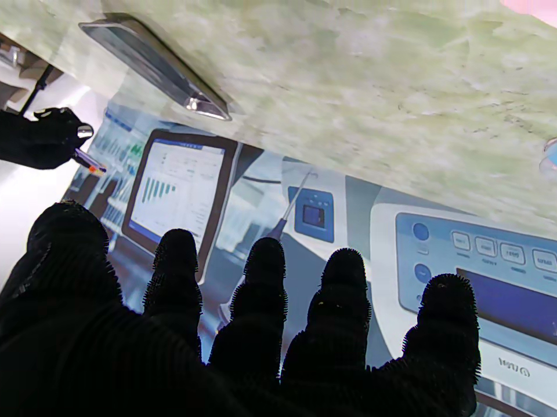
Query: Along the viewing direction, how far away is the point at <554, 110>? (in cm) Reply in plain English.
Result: Its depth is about 20.9 centimeters.
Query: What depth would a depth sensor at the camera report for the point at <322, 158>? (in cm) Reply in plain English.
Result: 47.8 centimeters or so.
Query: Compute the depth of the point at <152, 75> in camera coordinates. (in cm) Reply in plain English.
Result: I'd say 41.3 centimeters.
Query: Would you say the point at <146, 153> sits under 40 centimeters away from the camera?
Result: no
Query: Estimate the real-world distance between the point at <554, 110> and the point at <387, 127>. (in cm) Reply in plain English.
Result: roughly 12.1 centimeters
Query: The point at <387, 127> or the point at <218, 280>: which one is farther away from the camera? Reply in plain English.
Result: I think the point at <218, 280>.
